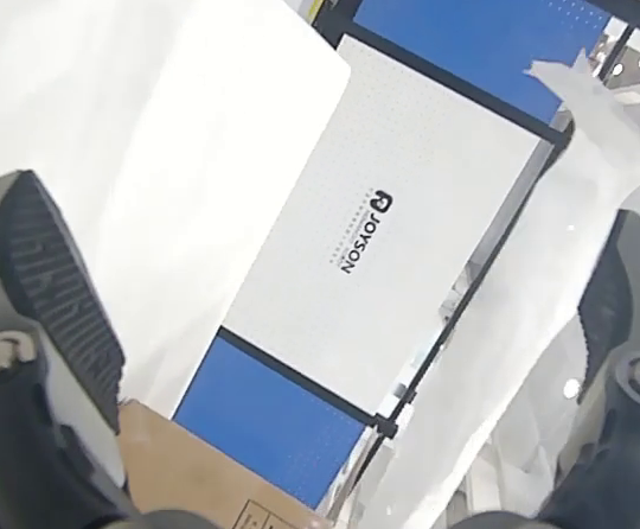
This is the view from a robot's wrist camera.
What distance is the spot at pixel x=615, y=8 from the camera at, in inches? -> 18.6 in
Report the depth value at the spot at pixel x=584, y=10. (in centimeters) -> 209.3 cm
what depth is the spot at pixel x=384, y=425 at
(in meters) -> 2.695 m
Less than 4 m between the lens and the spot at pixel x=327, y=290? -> yes
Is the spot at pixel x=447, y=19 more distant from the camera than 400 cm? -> no
